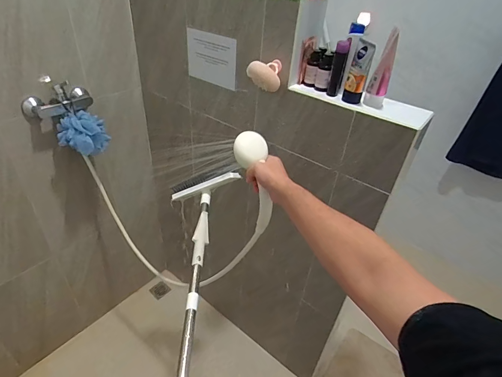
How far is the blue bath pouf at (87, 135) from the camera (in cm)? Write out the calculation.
Edge pixels: (57, 137), (110, 137)
True size across the line of sight ≈ 17.8 cm
Size in pixels = 110 − 57 = 53 px
Focal length ≈ 310 px
Depth = focal length × true size / size in pixels = 310 × 17.8 / 53 = 104.1 cm
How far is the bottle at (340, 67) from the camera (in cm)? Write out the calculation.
Edge pixels: (344, 39), (331, 96)
True size across the line of sight ≈ 14.6 cm
Size in pixels = √((344 − 331)² + (96 − 39)²) = 58 px
Depth = focal length × true size / size in pixels = 310 × 14.6 / 58 = 78.0 cm
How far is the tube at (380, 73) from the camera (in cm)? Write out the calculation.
Edge pixels: (397, 27), (371, 107)
True size across the line of sight ≈ 19.4 cm
Size in pixels = √((397 − 371)² + (107 − 27)²) = 84 px
Depth = focal length × true size / size in pixels = 310 × 19.4 / 84 = 71.6 cm
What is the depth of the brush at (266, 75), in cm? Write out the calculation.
Edge pixels: (246, 68), (281, 68)
True size across the line of sight ≈ 9.2 cm
Size in pixels = 281 − 246 = 35 px
Depth = focal length × true size / size in pixels = 310 × 9.2 / 35 = 81.5 cm
